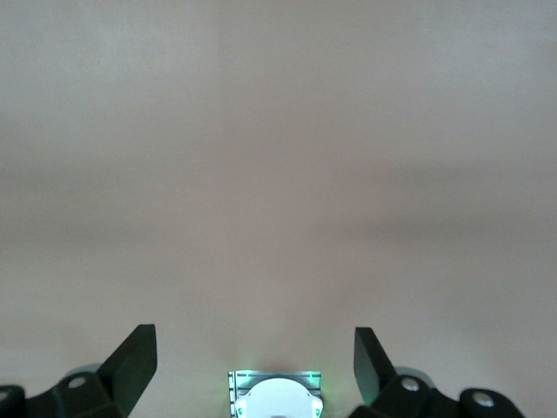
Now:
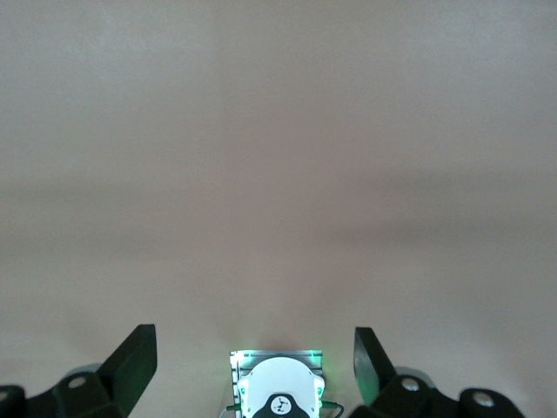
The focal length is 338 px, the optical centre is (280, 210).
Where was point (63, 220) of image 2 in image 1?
[60, 238]
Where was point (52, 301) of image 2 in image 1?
[48, 318]
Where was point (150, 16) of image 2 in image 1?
[153, 36]
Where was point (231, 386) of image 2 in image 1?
[229, 405]
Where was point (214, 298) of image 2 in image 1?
[212, 317]
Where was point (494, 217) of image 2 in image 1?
[498, 242]
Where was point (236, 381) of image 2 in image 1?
[233, 401]
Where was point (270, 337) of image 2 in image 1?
[268, 357]
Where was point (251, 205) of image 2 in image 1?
[252, 226]
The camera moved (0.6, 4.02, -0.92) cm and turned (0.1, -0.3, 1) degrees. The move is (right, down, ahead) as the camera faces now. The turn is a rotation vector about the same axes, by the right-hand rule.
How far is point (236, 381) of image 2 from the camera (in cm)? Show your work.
Match in image 1: (233, 401)
Lens distortion: small
Corrected for the turn = (233, 401) rotated by (-0.1, 0.3, -1) degrees = (238, 402)
Parallax in y = 402 - 381 = 21 px
Pixels from centre = 402 - 210 = 192 px
Depth = (focal length * move down - pixels from centre * move ahead) / parallax = (338 * 4.02 - 192 * (-0.92)) / 21 = (1358.76 - (-176.64)) / 21 = 1535.4 / 21 = 73.1 cm
